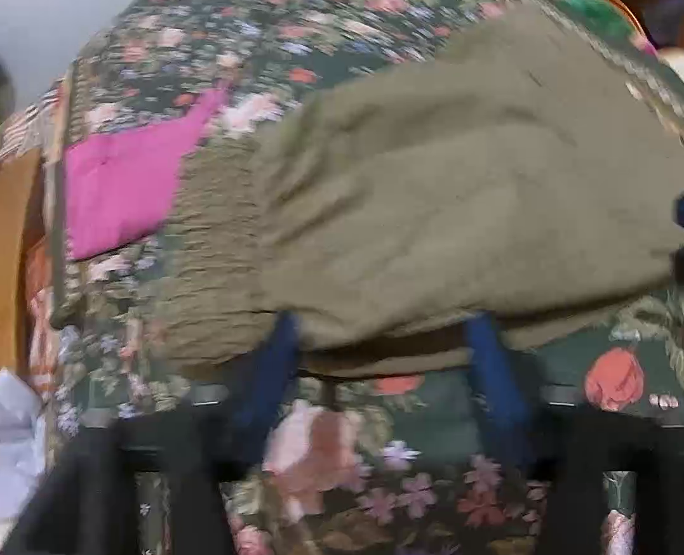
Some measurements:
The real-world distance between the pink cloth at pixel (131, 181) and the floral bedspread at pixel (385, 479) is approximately 16 in.
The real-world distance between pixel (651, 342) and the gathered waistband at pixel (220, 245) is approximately 8 in.
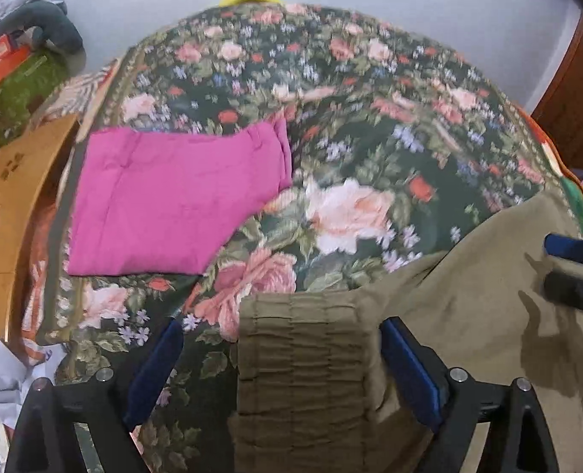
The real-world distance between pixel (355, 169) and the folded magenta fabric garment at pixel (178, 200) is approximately 7 in.
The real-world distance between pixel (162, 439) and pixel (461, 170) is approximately 11 in.
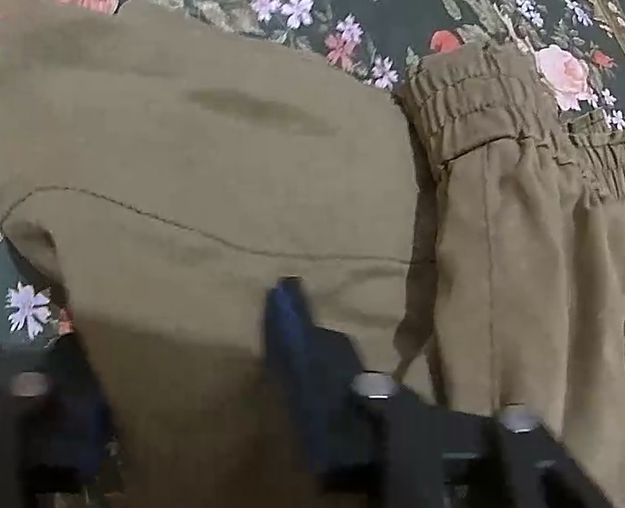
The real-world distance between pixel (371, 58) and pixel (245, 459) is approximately 6 in.
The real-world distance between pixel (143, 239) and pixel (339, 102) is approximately 3 in.
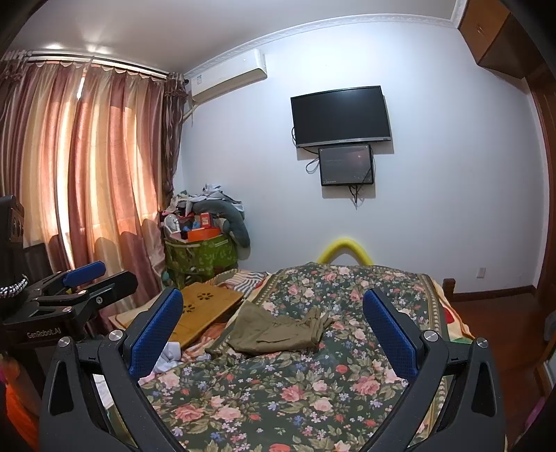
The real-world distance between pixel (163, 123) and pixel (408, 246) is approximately 102 in.
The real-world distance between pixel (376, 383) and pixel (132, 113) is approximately 99 in.
